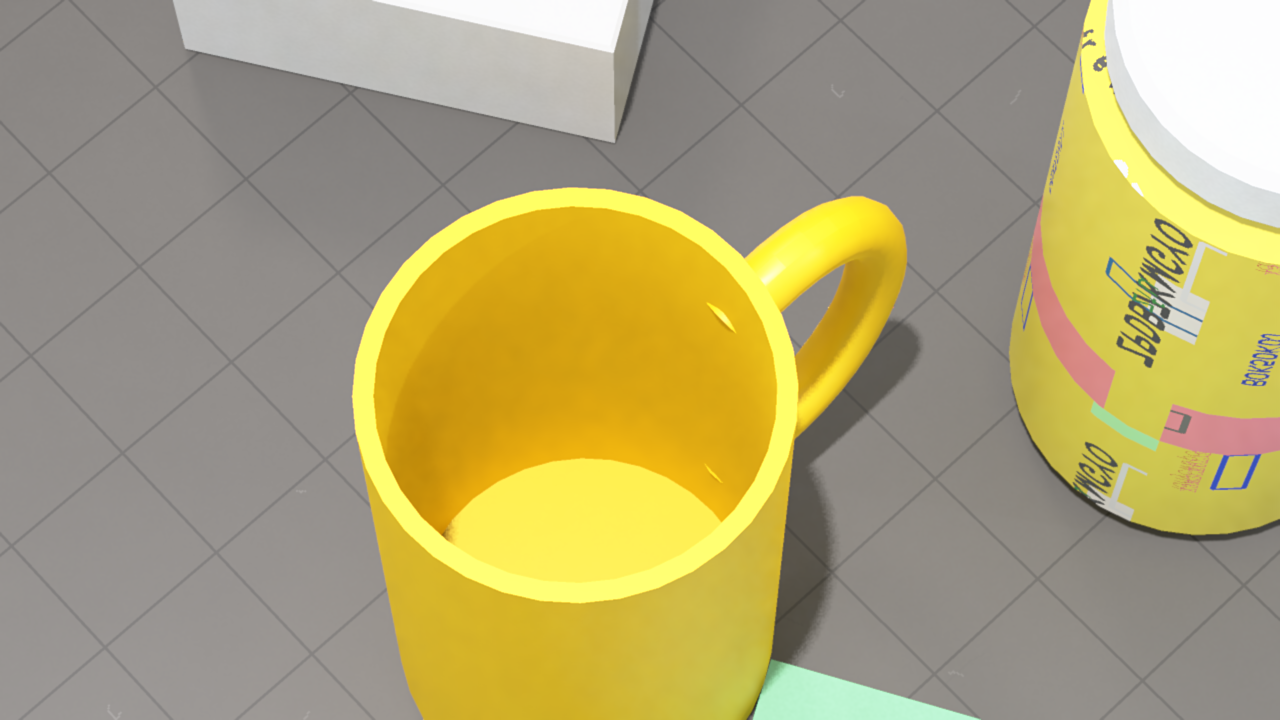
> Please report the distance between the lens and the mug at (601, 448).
66.2 cm.
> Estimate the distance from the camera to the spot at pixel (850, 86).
69.9 cm.
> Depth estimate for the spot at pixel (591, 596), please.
54.3 cm.
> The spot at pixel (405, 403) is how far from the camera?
59.1 cm.
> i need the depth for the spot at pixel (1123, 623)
66.0 cm.
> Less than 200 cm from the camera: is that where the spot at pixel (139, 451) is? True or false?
True.
